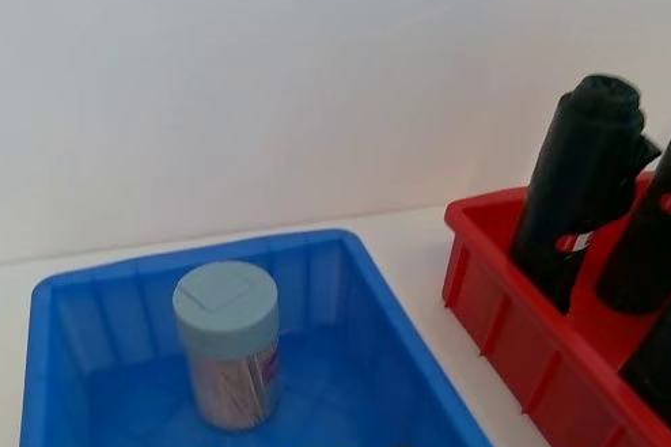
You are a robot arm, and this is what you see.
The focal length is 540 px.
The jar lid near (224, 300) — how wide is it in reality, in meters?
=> 0.045
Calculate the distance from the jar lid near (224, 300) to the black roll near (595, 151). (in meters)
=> 0.179
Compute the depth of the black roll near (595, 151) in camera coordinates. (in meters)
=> 0.238
